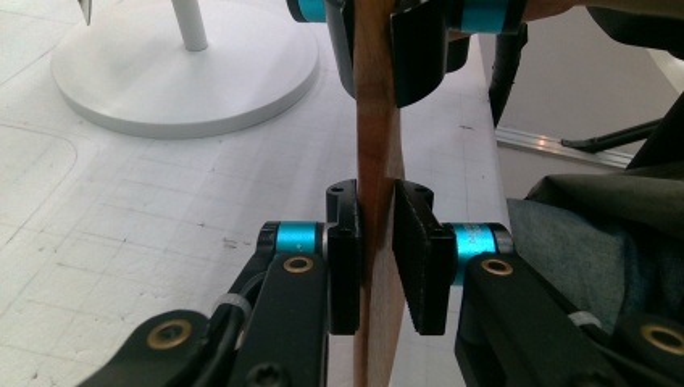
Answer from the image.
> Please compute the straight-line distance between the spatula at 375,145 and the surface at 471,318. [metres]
I'd say 0.043 metres.
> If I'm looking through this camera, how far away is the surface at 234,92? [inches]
Approximately 10.2 inches.
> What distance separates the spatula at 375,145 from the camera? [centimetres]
I'd say 8.4 centimetres.
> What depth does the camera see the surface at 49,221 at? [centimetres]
I'd say 19.3 centimetres.
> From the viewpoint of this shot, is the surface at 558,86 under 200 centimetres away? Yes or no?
Yes.
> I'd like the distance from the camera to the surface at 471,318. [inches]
About 2.7 inches.
